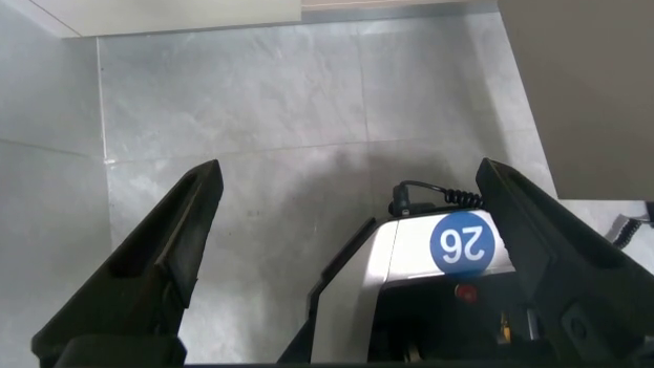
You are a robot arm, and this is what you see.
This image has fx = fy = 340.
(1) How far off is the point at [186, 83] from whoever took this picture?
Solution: 72.0 cm
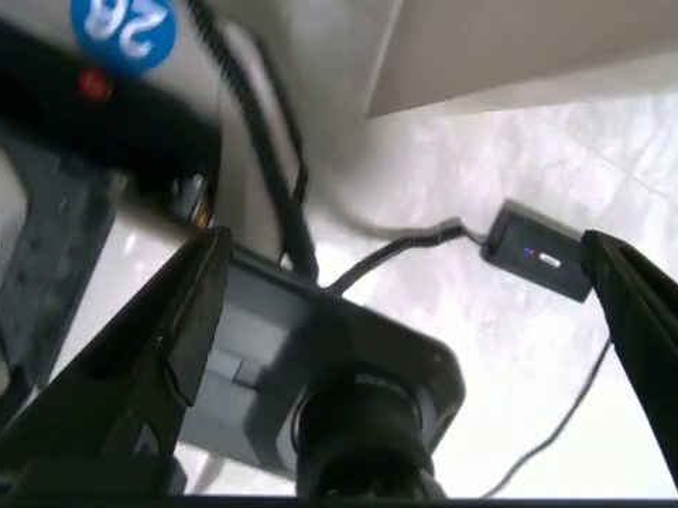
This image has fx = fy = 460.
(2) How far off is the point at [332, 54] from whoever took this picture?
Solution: 70.5 cm
